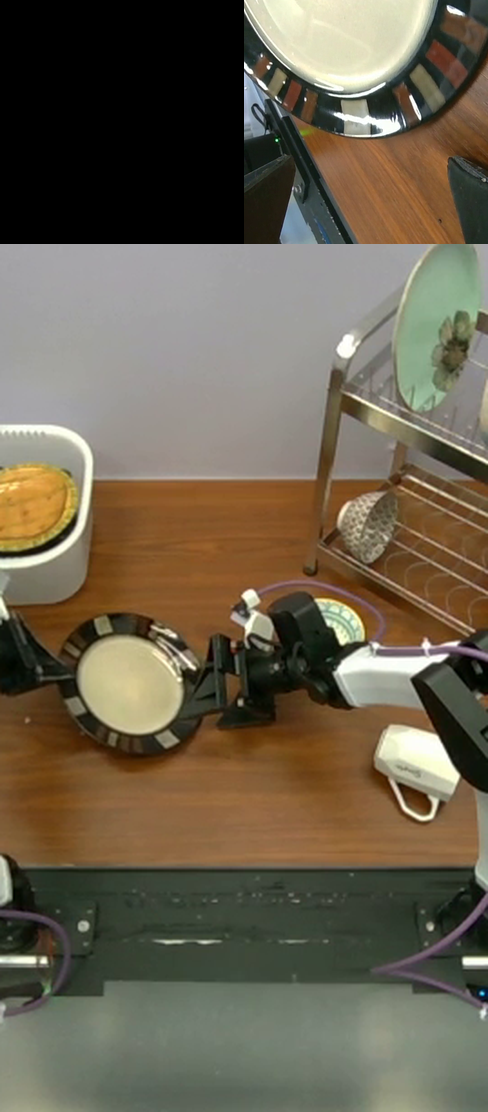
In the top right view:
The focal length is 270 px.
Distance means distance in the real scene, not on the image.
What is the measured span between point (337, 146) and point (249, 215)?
196mm

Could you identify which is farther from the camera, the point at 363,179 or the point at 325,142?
the point at 325,142

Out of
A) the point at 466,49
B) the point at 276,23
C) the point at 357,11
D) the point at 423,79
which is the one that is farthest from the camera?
the point at 276,23

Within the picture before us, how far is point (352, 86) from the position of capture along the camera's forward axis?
19.5cm

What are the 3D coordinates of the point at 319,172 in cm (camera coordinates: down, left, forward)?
(6.9, 6.4, 36.8)

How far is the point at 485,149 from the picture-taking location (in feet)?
0.44

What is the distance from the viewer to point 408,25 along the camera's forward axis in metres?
0.15

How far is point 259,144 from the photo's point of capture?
43.4 centimetres

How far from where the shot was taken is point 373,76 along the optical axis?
180 mm

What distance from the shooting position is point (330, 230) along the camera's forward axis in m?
0.37

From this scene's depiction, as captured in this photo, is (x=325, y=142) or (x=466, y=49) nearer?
(x=466, y=49)

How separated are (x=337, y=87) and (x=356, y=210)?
0.15 m

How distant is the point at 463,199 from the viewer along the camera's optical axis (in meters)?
0.12

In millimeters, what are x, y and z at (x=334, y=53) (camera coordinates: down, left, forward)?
(-49, 23, 196)

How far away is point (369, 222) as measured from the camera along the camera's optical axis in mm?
269

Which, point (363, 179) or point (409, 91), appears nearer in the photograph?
point (409, 91)

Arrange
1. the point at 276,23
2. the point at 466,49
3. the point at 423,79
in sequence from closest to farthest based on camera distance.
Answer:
the point at 466,49 → the point at 423,79 → the point at 276,23

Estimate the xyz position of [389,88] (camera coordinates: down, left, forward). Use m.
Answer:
(-0.021, -0.015, 0.171)

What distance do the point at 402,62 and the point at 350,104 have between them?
0.06 m

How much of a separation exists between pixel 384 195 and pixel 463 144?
10.8cm

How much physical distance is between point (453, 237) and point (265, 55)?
0.20 metres

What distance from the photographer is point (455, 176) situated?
5.26 inches

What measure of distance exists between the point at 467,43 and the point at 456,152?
0.199ft
